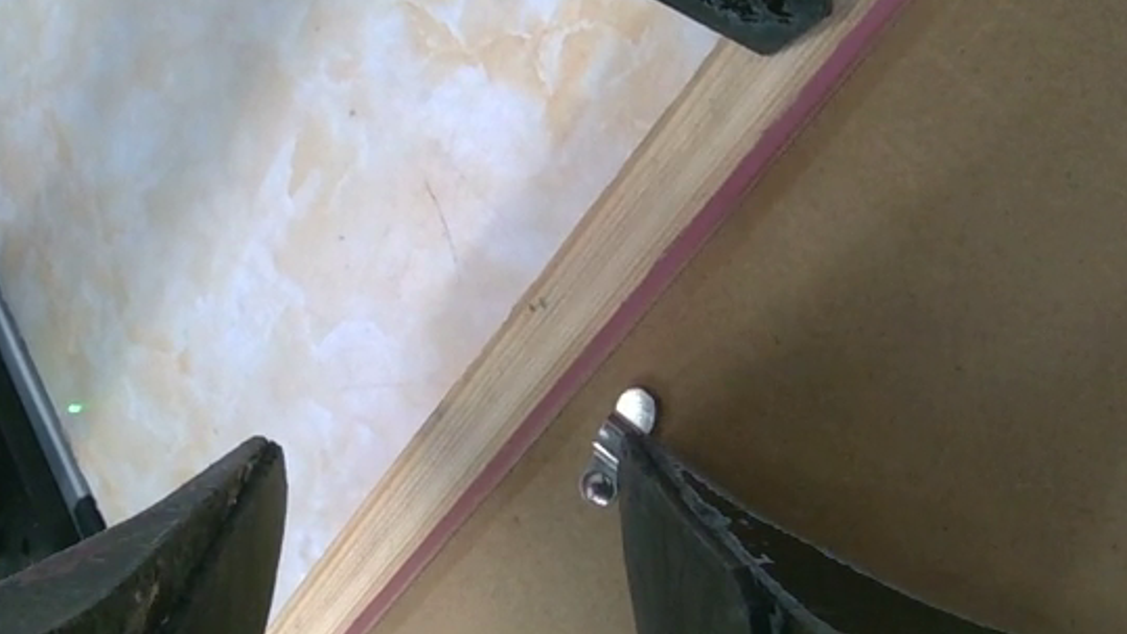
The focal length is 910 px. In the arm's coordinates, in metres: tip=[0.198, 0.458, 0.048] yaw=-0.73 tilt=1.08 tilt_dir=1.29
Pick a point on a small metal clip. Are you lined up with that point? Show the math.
Small metal clip: pixel (638, 409)
Spot straight below the gripper: (508, 449)
Gap right in the picture ≈ 0.022 m
Gap up in the picture ≈ 0.008 m
Picture right, in the arm's axes = (cos(yaw), sin(yaw)) = (cos(-0.73), sin(-0.73)) = (0.745, -0.667)
Picture up, in the arm's axes = (-sin(yaw), cos(yaw)) = (0.667, 0.745)
Move = gap right · picture right + gap up · picture up = 0.022 · (0.745, -0.667) + 0.008 · (0.667, 0.745) = (0.022, -0.009) m
Goal = tip + move = (0.198, 0.458) + (0.022, -0.009) = (0.220, 0.449) m
Distance to move = √(0.022² + (-0.009)²) = 0.024 m
Lined up (within 0.02 m)? 0.024 ≥ 0.02, so no
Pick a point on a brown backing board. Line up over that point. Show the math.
Brown backing board: pixel (994, 350)
Spot straight below the gripper: (508, 449)
Gap right in the picture ≈ 0.075 m
Gap up in the picture ≈ 0.016 m
Picture right, in the arm's axes = (cos(yaw), sin(yaw)) = (cos(-0.73), sin(-0.73)) = (0.745, -0.667)
Picture up, in the arm's axes = (-sin(yaw), cos(yaw)) = (0.667, 0.745)
Move = gap right · picture right + gap up · picture up = 0.075 · (0.745, -0.667) + 0.016 · (0.667, 0.745) = (0.067, -0.038) m
Goal = tip + move = (0.198, 0.458) + (0.067, -0.038) = (0.265, 0.420) m
Distance to move = √(0.067² + (-0.038)²) = 0.077 m
Lined up to begin with (within 0.02 m)? 0.077 ≥ 0.02, so no
